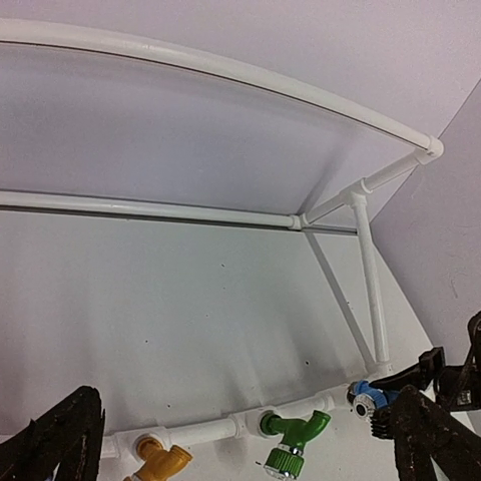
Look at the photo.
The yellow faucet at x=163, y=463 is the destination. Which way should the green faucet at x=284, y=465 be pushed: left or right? left
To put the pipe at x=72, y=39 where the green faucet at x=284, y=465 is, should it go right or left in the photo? right
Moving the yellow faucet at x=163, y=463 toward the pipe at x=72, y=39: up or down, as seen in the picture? up
